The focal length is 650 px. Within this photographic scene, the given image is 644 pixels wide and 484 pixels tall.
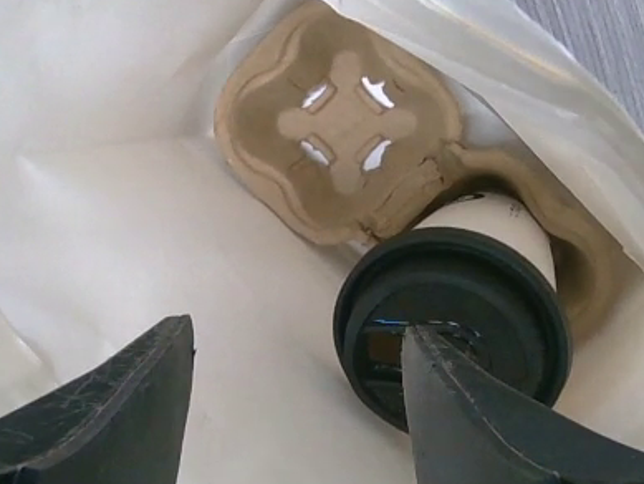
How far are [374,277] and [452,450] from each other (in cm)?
13.9

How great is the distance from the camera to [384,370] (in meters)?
0.241

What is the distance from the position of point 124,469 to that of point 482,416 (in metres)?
0.054

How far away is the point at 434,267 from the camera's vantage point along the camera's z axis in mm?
228

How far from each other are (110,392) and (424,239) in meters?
0.152

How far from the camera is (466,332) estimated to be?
227 mm

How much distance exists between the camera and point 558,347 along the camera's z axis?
22.2 cm

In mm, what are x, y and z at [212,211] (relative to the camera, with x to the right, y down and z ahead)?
(-52, -14, 308)

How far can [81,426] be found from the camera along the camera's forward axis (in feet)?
0.280

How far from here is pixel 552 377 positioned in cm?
22.5

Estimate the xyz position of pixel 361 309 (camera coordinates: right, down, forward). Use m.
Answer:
(0.014, 0.025, 0.238)

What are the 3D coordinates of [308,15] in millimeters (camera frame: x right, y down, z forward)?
(-7, -107, 313)

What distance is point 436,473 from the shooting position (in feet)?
0.384

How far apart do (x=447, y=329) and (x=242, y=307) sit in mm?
89

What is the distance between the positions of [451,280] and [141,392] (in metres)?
0.141

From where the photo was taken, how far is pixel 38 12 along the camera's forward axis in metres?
0.229

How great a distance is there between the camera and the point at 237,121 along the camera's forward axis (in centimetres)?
32.4

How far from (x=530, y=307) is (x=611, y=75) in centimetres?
19.6
